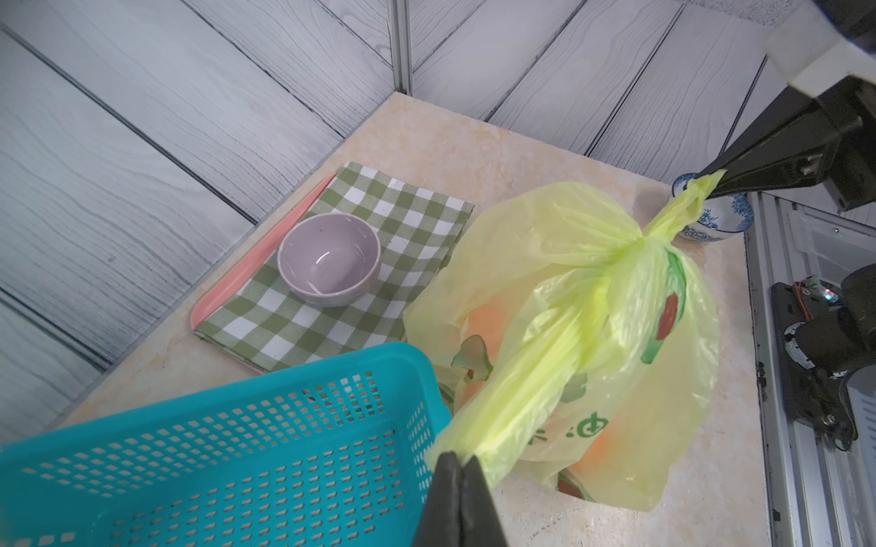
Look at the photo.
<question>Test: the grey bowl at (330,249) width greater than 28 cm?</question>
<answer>No</answer>
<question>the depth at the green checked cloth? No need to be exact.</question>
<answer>35 cm</answer>
